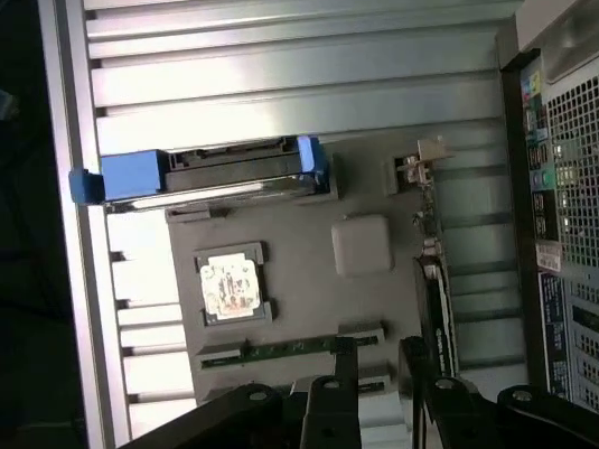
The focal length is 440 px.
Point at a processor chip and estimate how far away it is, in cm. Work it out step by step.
Location: (230, 278)
Edge pixels: (226, 256), (234, 318)
Size in pixels = √((234 - 226)² + (318 - 256)²) = 63 px
Real size ≈ 4.9 cm
Depth = focal length × real size / size in pixels = 440 × 4.9 / 63 = 34.2 cm
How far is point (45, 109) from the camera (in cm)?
115.0
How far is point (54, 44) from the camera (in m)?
0.357
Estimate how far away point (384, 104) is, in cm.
36.1
